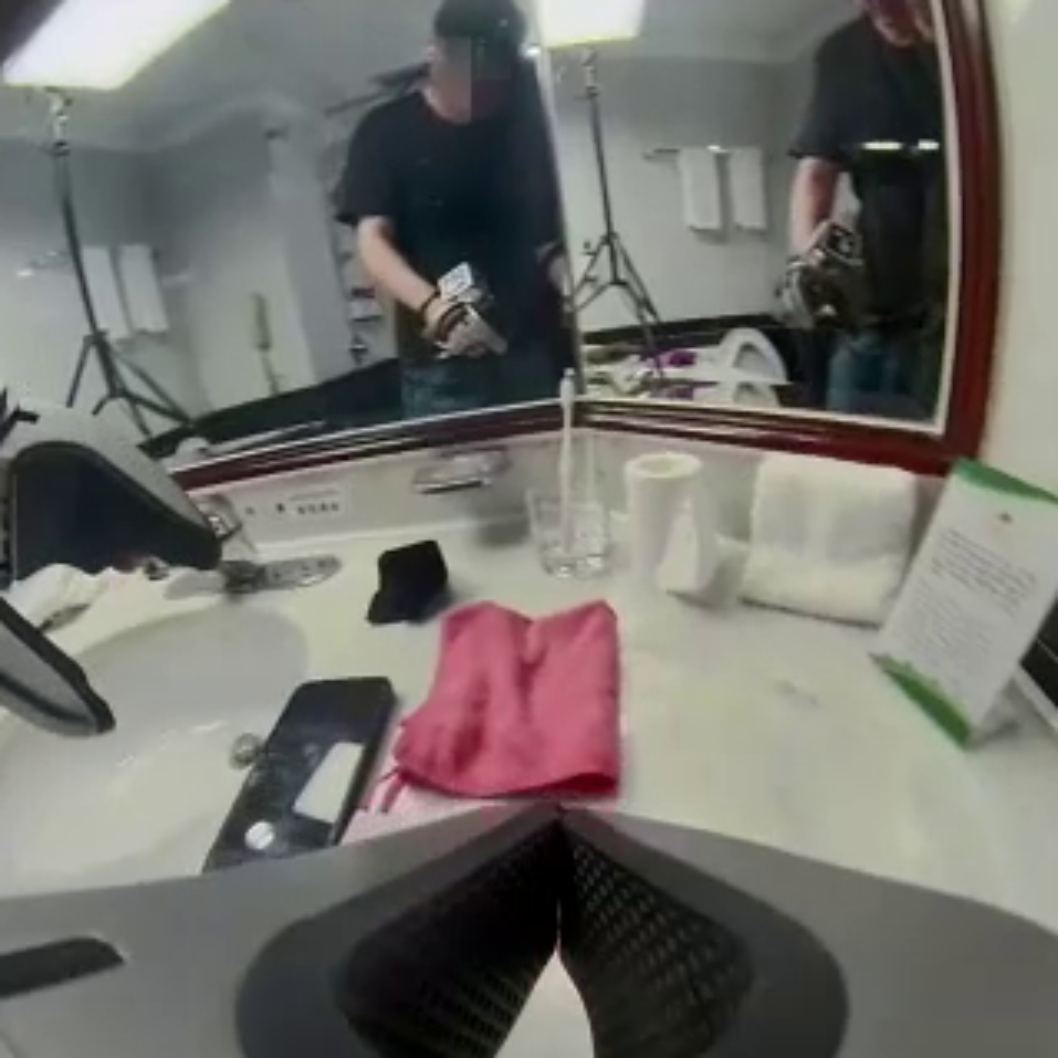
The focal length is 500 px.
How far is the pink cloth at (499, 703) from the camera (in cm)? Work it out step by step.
Real size ≈ 12.7 cm
Opposite edges: (420, 705), (619, 700)
Size in the image = sqrt((619 - 420)^2 + (705 - 700)^2) = 199 px
Distance from the camera = focal length * real size / size in the image = 500 * 12.7 / 199 = 31.9 cm
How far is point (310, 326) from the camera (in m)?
1.86
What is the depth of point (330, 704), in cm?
32.8
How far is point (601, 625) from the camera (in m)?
0.36
